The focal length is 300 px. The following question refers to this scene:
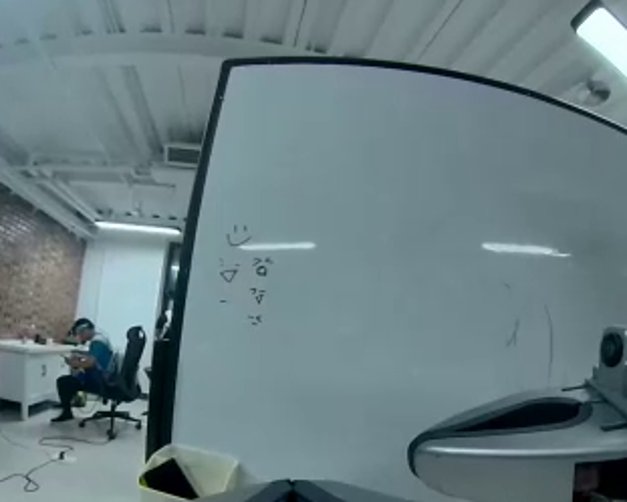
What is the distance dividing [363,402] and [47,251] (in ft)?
14.785

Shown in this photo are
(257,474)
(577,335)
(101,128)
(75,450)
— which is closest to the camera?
(257,474)

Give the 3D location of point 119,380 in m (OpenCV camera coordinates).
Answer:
(-2.120, 1.319, 2.729)

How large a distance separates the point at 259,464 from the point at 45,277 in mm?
4377

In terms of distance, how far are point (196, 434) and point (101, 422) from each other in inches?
138.29

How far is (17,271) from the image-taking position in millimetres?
2645

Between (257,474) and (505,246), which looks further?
(505,246)

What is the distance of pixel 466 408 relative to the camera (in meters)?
0.394

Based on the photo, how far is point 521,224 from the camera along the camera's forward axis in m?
0.484

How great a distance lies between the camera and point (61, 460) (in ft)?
5.192

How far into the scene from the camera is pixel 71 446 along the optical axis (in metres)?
1.872

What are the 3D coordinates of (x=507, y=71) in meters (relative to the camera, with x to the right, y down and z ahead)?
(1.358, -1.340, 1.936)

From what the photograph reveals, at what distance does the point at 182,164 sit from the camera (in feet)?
8.855

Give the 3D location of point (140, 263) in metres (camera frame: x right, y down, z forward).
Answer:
(-2.399, 0.088, 3.901)

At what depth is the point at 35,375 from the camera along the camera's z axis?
237.2 centimetres

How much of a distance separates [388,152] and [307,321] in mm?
318

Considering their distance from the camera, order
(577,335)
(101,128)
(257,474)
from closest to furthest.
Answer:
(257,474)
(577,335)
(101,128)

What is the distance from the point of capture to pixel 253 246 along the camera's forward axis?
0.479 m

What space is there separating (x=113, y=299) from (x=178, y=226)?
1.368m

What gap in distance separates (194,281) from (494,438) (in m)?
0.451

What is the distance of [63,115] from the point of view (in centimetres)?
221.6

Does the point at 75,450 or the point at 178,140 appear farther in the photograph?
the point at 178,140

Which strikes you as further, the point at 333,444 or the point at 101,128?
the point at 101,128
